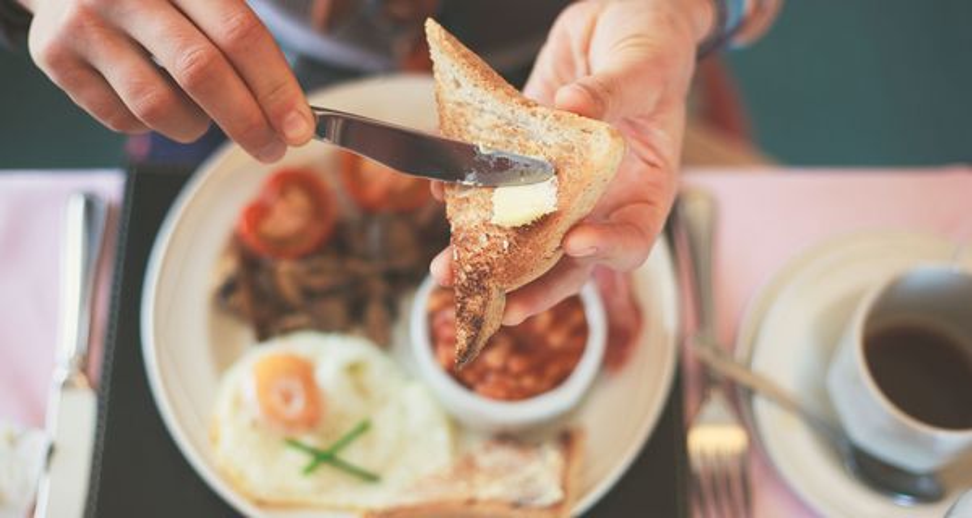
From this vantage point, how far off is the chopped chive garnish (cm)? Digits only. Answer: 63.4
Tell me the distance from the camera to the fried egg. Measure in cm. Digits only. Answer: 64.7
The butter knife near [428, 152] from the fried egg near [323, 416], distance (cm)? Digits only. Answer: 17.9
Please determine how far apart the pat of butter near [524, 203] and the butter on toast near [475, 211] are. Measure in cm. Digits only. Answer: 2.2
